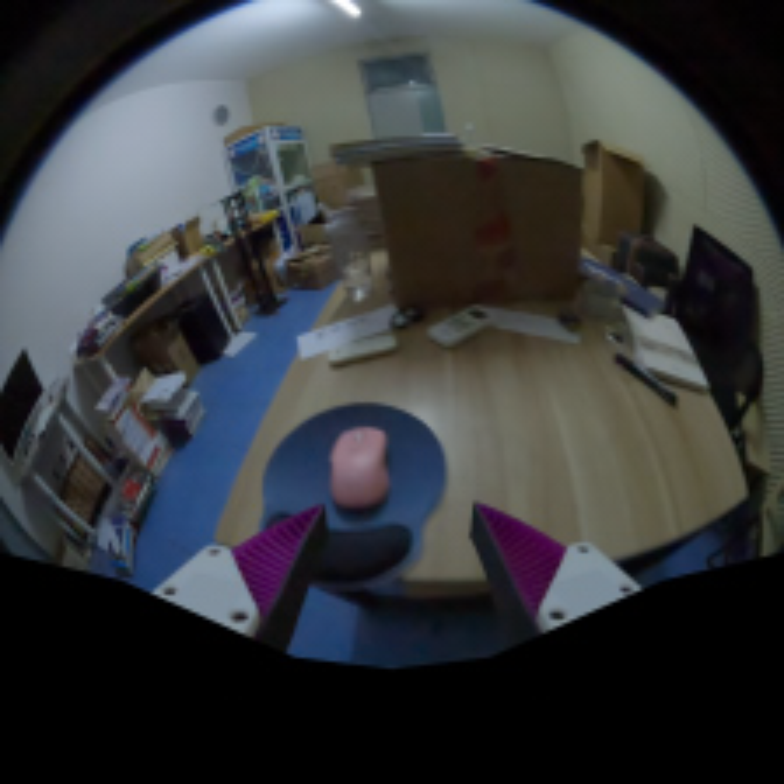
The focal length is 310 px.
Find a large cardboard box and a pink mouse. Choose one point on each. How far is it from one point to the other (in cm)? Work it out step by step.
Large cardboard box: pixel (460, 225), depth: about 48.6 cm
Pink mouse: pixel (362, 477), depth: about 30.9 cm
Gap in the image plane: about 41.7 cm
Depth gap = 48.6 - 30.9 = 17.7 cm
Total distance = sqrt(gap in the image plane^2 + depth gap^2) = sqrt(41.7^2 + 17.7^2) = 45.3 cm
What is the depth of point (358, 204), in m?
0.84
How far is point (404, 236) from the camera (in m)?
0.51
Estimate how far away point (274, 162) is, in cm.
232.0
